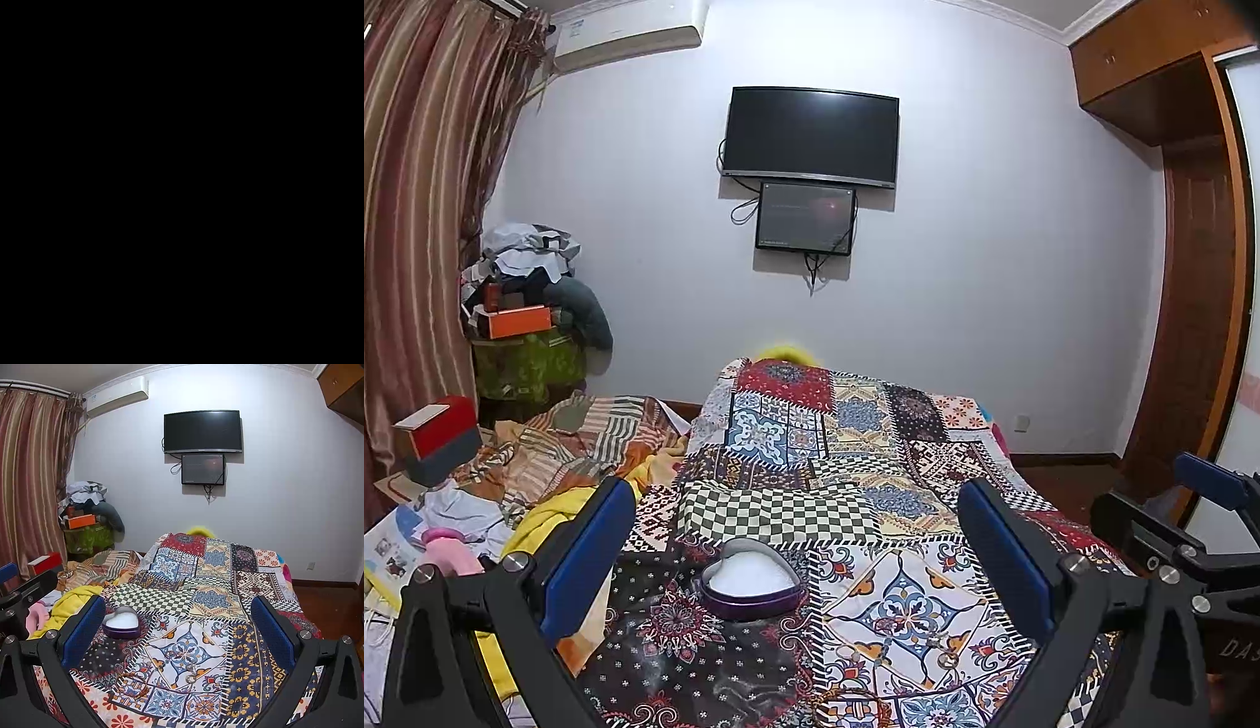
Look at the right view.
farther from camera: the patchwork quilt at [858, 457] or pixel [698, 371]?
Pixel [698, 371]
If I'm looking through this camera, how far away is the heart-shaped tin at [750, 580]? No need to be exact.
35 cm
From where this photo was taken, how far away is pixel [594, 135]? No need to be exact.
145 cm
Can you tell how far pixel [632, 323] is from the camera? No need to be exact.
169 cm
Compute the depth of pixel [1102, 281] in camera coordinates. No need to be exact.
162 cm
